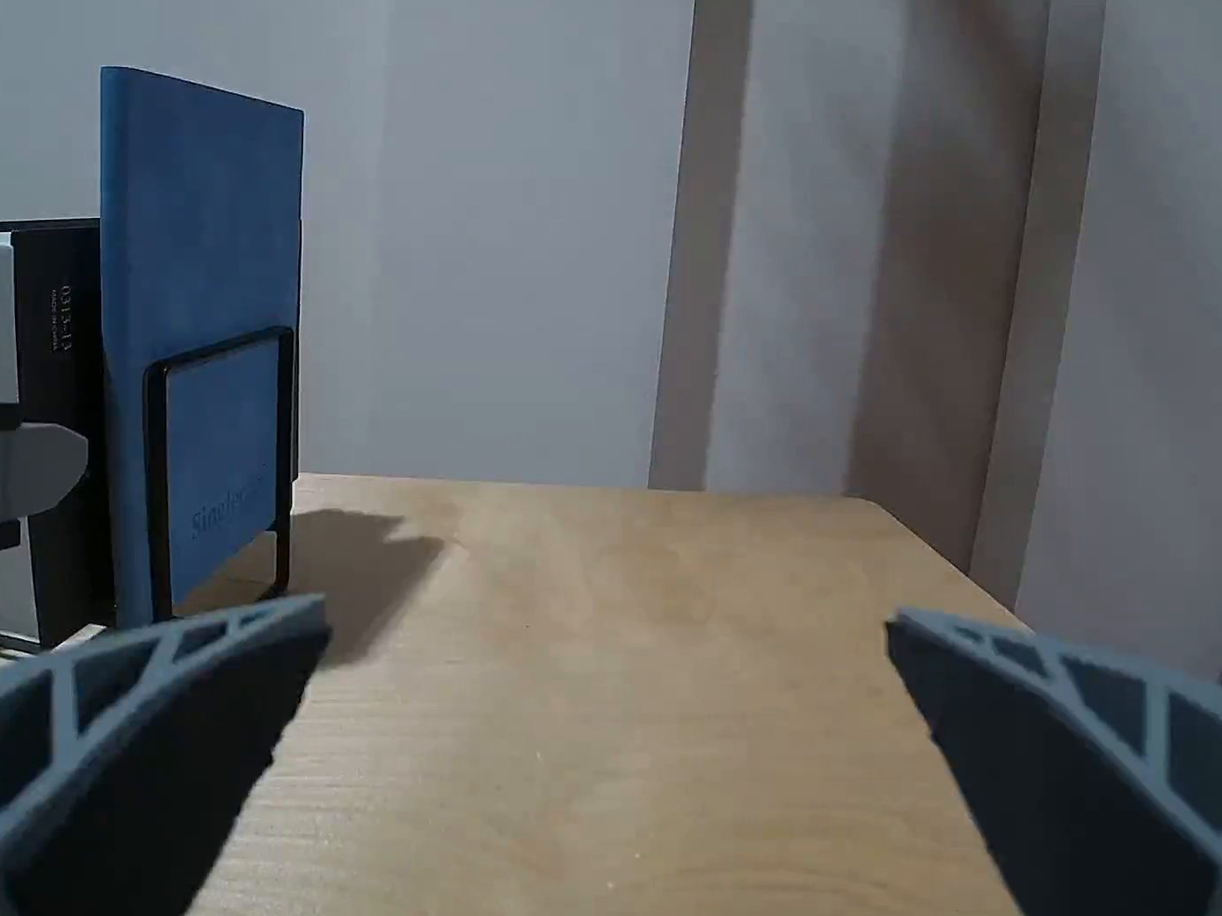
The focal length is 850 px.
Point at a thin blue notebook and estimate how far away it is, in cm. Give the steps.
Position in the image: (202, 165)
Edges: (200, 584), (202, 86)
Size in the image = sqrt((202 - 200)**2 + (584 - 86)**2) = 498 px
Real size ~ 20.8 cm
Distance from the camera = focal length * real size / size in the image = 850 * 20.8 / 498 = 35.5 cm
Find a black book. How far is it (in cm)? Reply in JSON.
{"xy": [7, 293], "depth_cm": 25.4}
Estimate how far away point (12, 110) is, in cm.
142.6
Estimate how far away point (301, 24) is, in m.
1.476
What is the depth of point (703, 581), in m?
0.505
